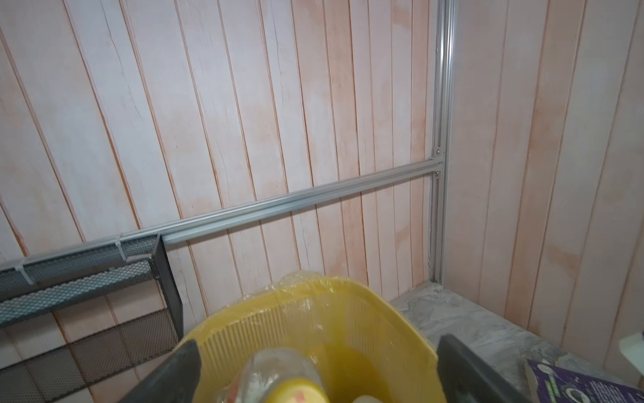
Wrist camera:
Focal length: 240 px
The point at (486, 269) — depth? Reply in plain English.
Looks like 28.1 inches.
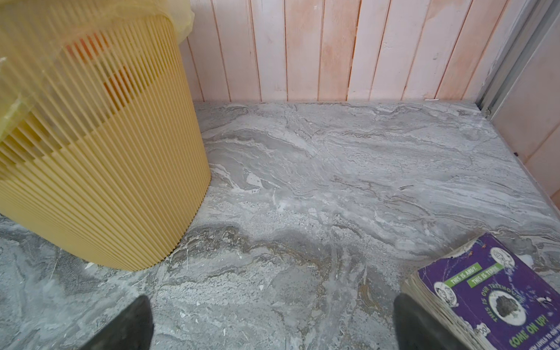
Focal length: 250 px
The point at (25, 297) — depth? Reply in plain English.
Looks like 12.1 inches.
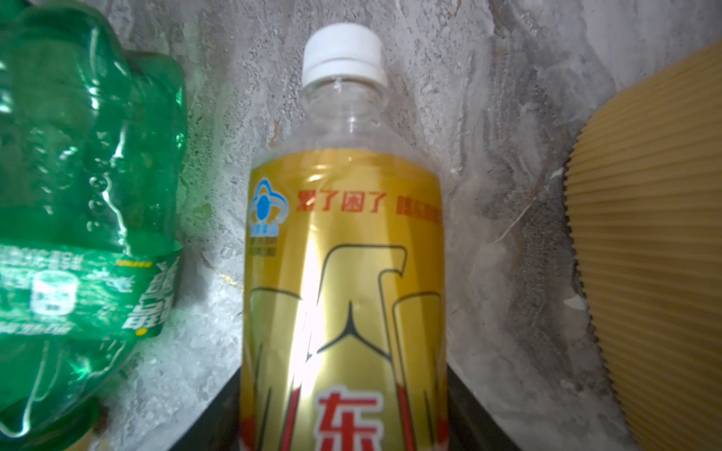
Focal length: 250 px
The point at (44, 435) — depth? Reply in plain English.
Looks like 3.5 inches.
